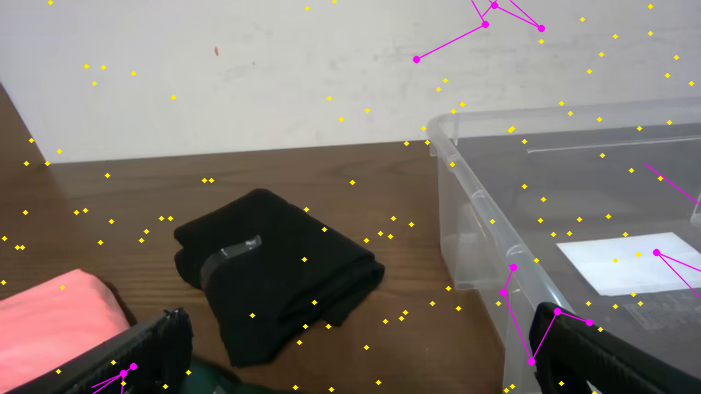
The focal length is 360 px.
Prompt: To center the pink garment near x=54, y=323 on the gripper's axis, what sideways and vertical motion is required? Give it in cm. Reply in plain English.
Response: 23.4 centimeters to the left and 13.9 centimeters down to line up with the pink garment near x=54, y=323.

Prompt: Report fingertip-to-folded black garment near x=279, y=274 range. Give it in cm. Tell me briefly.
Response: Roughly 19.6 centimeters.

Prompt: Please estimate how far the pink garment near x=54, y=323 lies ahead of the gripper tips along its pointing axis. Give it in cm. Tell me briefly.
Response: About 13.3 centimeters, forward only.

